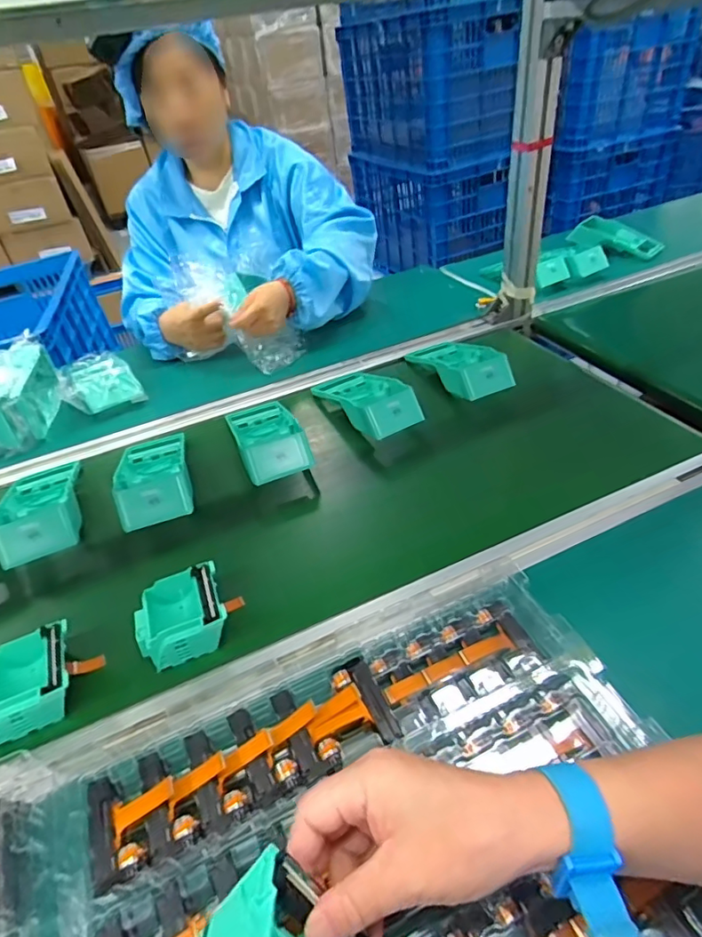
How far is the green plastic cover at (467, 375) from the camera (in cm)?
78.2
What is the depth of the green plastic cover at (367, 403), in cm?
73.8
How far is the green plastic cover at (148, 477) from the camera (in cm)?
66.4
